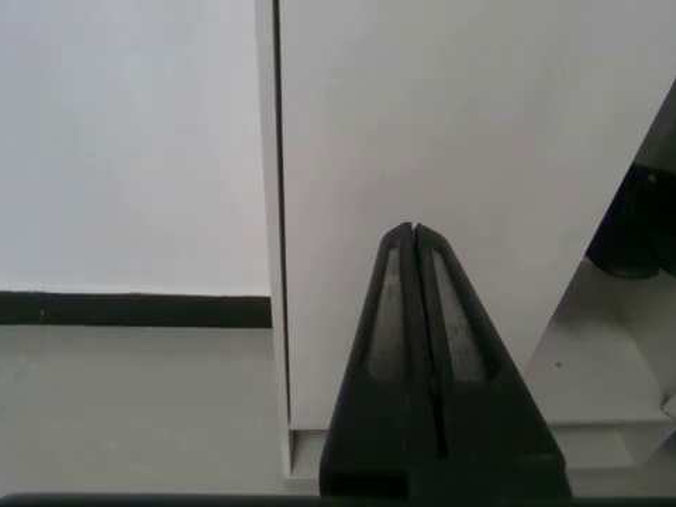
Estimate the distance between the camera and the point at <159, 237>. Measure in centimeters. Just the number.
70.3
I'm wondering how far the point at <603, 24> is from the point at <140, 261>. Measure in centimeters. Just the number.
67.4
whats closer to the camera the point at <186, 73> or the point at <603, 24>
point at <603, 24>
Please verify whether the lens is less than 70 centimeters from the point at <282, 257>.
Yes.
